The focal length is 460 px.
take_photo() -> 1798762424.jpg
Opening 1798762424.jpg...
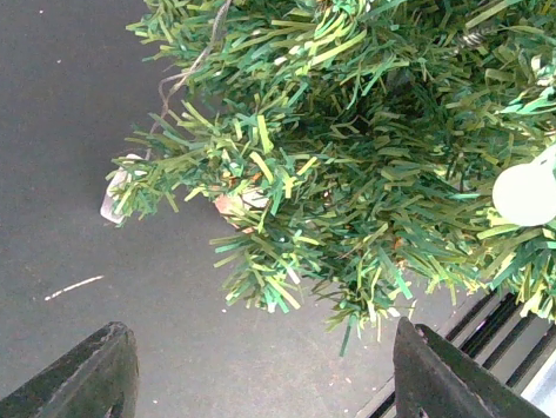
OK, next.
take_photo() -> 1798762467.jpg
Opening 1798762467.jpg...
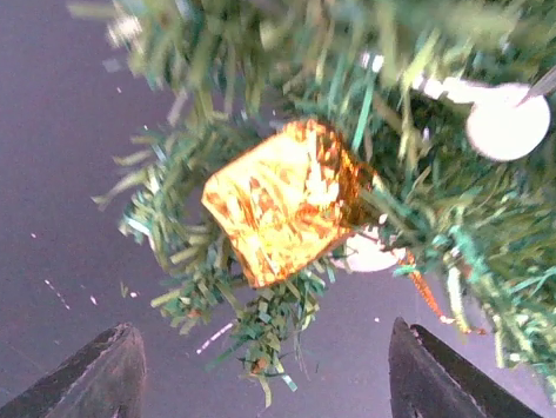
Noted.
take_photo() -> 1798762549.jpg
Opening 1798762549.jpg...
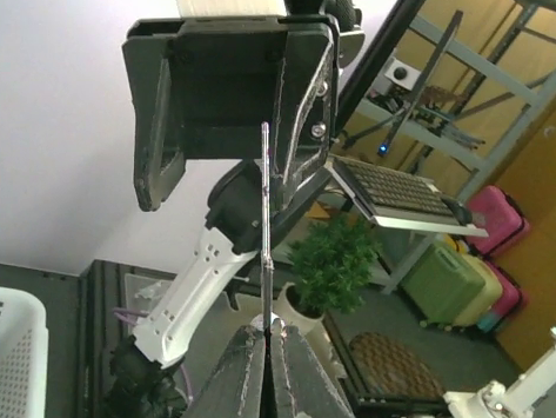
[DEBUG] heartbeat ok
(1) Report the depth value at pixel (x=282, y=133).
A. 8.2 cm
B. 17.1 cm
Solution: B
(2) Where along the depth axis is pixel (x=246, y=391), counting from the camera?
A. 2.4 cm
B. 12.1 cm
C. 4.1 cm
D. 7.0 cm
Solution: D
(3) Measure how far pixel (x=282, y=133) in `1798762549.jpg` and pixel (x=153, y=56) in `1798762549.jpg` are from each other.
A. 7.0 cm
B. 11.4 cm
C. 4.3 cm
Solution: A
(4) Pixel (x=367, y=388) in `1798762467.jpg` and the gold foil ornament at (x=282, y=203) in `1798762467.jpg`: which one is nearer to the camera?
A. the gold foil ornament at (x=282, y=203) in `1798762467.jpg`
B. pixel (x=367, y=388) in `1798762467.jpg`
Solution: A
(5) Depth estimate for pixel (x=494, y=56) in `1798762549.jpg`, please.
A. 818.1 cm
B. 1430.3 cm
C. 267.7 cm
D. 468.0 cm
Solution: C
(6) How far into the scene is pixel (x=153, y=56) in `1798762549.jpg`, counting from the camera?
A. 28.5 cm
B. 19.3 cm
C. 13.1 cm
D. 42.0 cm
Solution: B
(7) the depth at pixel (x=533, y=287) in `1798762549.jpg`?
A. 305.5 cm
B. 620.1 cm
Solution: A
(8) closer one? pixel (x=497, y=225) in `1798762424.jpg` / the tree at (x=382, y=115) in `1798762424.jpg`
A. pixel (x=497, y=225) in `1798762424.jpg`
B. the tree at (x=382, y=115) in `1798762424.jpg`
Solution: A
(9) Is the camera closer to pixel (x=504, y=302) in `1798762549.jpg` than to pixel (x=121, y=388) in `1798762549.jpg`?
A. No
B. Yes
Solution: A
